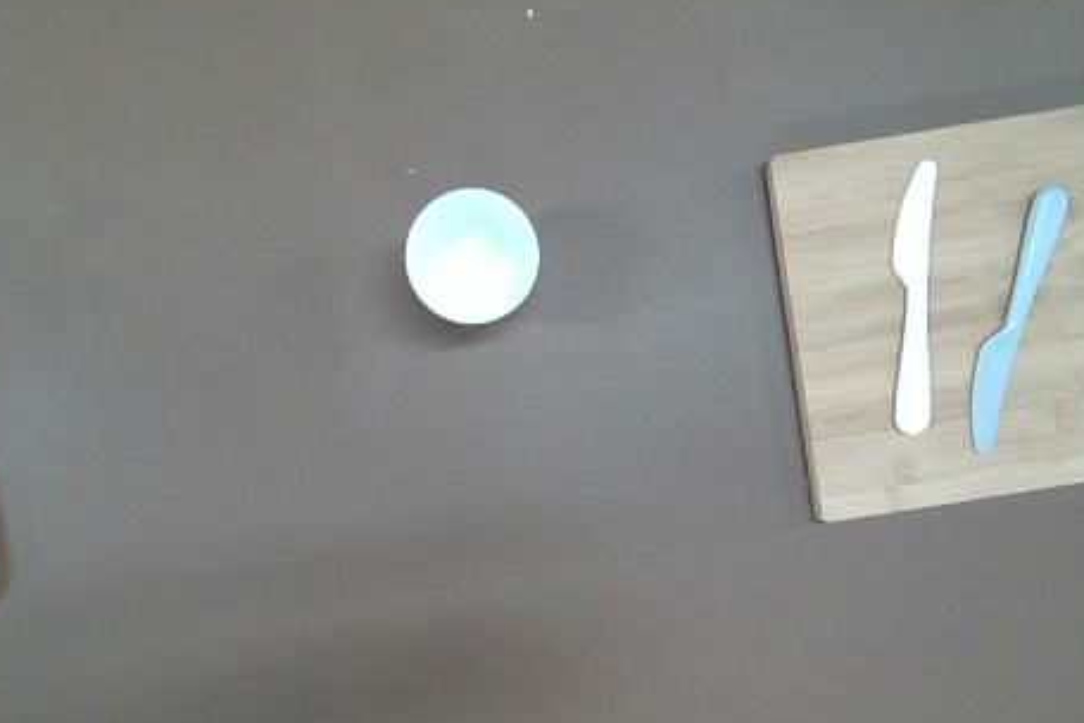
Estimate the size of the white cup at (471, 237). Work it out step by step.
True span ≈ 7.6 cm
Edge pixels: (471, 189), (471, 322)
Apparent span = 322 - 189 = 133 px
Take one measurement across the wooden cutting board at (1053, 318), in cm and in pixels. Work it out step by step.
True span ≈ 23.7 cm
Edge pixels: (1021, 117), (1079, 482)
Apparent span = √((1079 - 1021)² + (482 - 117)²) = 370 px
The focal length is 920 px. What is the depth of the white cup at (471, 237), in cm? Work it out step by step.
Depth = focal length × true span / apparent span = 920 × 7.6 / 133 = 52.6 cm
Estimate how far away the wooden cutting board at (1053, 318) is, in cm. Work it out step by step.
Depth = focal length × true span / apparent span = 920 × 23.7 / 370 = 58.9 cm
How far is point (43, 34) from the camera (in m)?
0.60
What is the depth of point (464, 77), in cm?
59.6
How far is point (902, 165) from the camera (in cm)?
58.3
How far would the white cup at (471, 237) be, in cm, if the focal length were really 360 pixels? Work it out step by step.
Depth = focal length × true span / apparent span = 360 × 7.6 / 133 = 20.6 cm
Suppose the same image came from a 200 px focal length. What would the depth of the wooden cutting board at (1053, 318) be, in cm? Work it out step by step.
Depth = focal length × true span / apparent span = 200 × 23.7 / 370 = 12.8 cm
